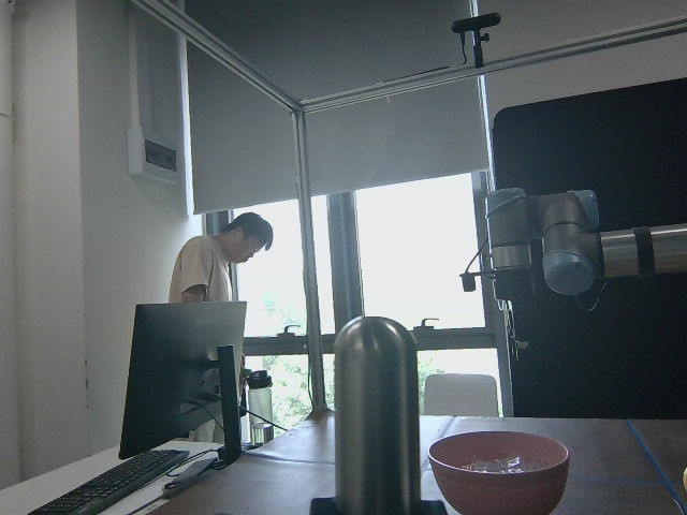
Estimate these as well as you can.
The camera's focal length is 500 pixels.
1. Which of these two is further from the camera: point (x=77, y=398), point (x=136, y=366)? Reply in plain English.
Looks like point (x=77, y=398).
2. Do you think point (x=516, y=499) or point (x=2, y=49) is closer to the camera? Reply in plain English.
Pretty sure it's point (x=516, y=499).
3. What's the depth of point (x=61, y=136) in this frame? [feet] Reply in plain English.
Depth: 8 feet.
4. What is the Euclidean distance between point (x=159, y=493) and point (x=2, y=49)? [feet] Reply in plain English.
It comes to 8 feet.
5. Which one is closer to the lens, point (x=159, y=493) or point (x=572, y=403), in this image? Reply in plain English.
Point (x=159, y=493) is closer.
